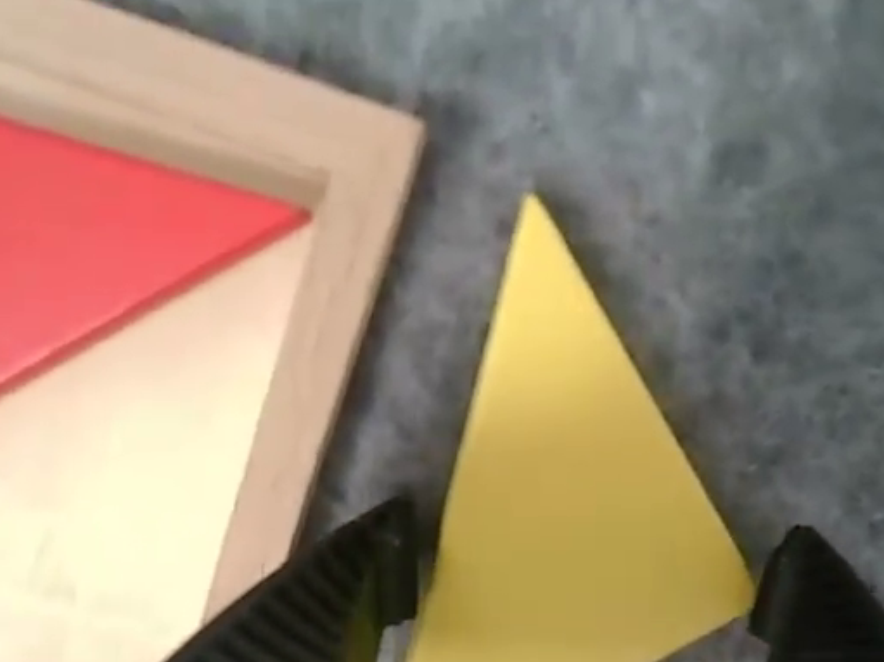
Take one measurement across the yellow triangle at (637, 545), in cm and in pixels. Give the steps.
True size ~ 4.6 cm
Edge pixels: (449, 498), (746, 573)
Size in the image = sqrt((746 - 449)**2 + (573 - 498)**2) = 306 px
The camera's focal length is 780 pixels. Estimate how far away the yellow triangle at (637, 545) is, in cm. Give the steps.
Distance = focal length * true size / size in the image = 780 * 4.6 / 306 = 11.7 cm
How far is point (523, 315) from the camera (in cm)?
11.1
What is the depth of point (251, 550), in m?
0.12
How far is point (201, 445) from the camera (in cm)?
11.9
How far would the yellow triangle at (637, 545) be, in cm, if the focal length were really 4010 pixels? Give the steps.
Distance = focal length * true size / size in the image = 4010 * 4.6 / 306 = 60.3 cm
